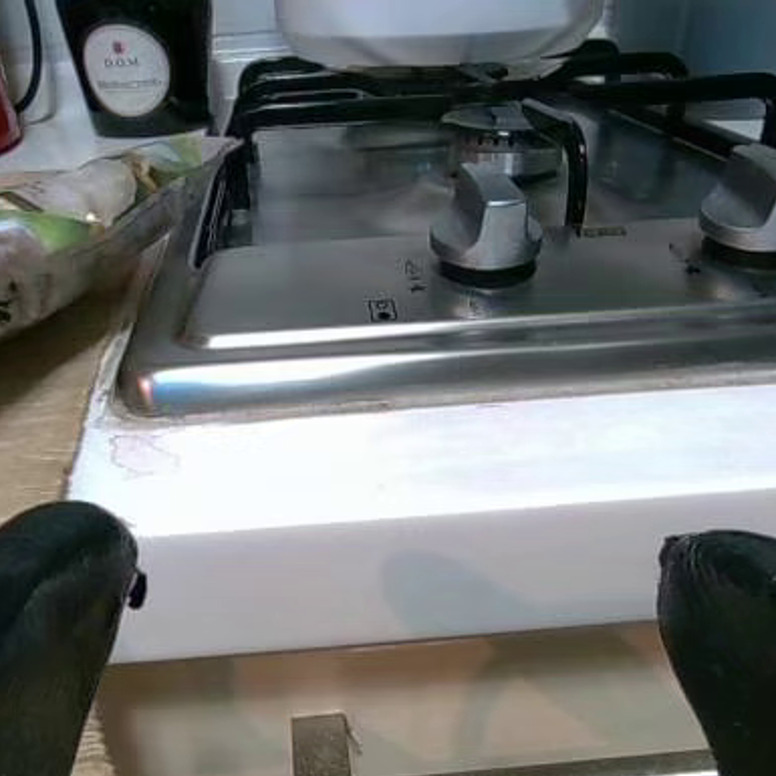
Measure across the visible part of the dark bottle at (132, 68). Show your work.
Physical size ≈ 8.3 cm
Edge pixels: (77, 68), (206, 68)
Apparent size = 206 - 77 = 129 px
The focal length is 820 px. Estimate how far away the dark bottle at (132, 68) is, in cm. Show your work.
Depth = focal length × physical size / apparent size = 820 × 8.3 / 129 = 52.8 cm
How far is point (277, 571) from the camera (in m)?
0.17
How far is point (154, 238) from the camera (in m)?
0.27
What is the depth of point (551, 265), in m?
0.23
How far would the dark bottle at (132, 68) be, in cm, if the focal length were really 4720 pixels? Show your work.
Depth = focal length × physical size / apparent size = 4720 × 8.3 / 129 = 303.7 cm
